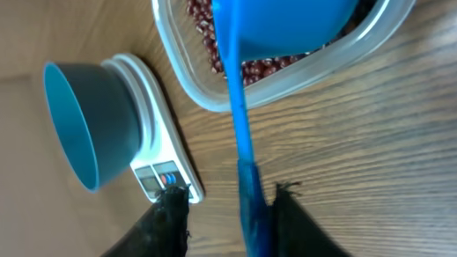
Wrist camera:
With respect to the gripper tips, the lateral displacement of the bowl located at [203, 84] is 0.021 metres left.
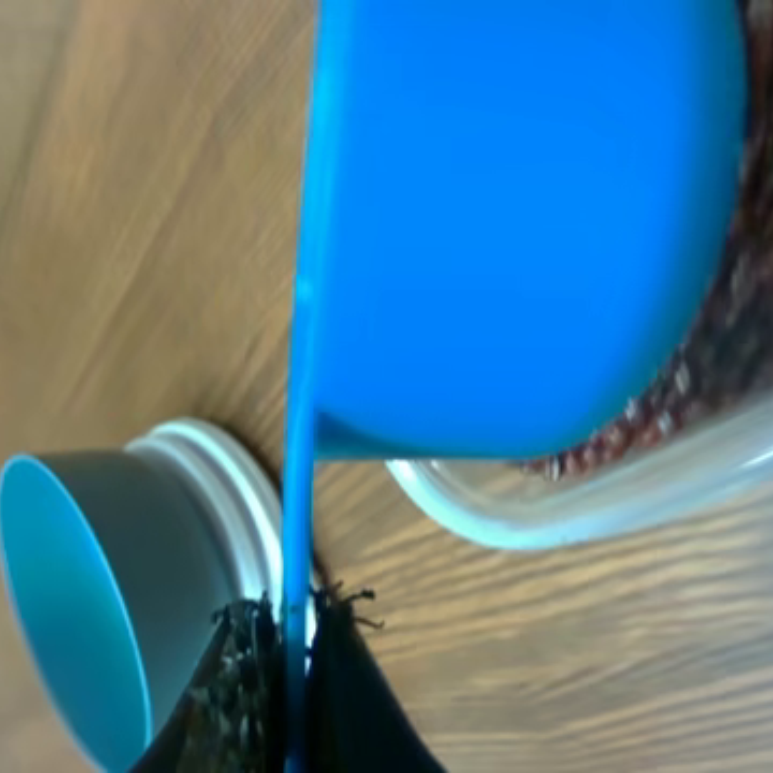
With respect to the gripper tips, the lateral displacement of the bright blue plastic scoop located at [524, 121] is 0.024 metres right.
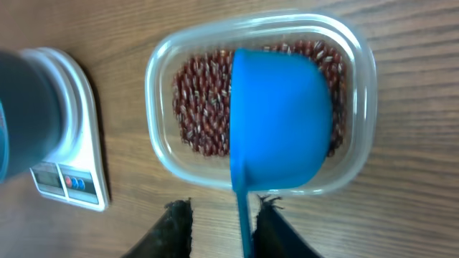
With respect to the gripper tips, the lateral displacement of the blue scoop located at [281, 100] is 0.027 metres right.
